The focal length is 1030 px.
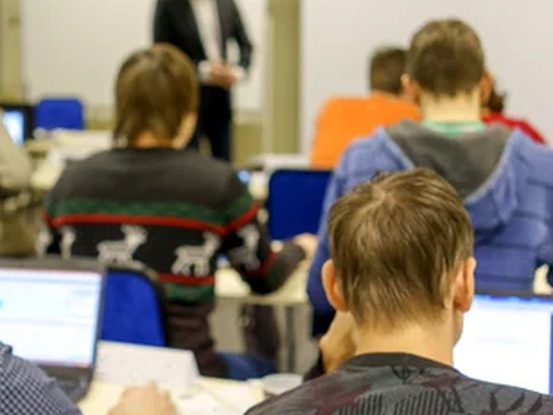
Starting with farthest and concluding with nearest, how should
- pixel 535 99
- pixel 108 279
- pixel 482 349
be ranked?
1. pixel 535 99
2. pixel 108 279
3. pixel 482 349

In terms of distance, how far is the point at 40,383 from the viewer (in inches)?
49.4

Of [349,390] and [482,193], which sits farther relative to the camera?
[482,193]

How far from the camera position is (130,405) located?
1.77 meters

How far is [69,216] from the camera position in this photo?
8.19 ft

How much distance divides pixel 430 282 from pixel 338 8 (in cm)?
568

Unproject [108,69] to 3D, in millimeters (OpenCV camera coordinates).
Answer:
(-1240, -1024, 7521)

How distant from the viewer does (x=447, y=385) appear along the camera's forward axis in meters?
1.17

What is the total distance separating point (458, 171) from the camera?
7.56 ft

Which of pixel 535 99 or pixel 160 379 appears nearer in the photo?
pixel 160 379

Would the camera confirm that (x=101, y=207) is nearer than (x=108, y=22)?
Yes

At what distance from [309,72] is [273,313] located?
3.40 meters

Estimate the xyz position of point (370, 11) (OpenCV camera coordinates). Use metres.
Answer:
(0.60, -1.26, 6.70)

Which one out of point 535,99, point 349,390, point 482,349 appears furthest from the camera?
point 535,99

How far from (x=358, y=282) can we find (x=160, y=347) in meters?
1.13

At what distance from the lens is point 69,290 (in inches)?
80.2

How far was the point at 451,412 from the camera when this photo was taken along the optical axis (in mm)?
1152

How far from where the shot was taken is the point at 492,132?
2.33m

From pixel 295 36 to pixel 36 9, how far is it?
76.9 inches

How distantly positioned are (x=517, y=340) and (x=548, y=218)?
60 cm

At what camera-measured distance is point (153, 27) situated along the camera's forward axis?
5.94 meters

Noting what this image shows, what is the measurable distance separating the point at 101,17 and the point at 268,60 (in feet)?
4.21

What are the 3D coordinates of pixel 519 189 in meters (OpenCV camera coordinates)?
(0.53, -0.04, 2.33)
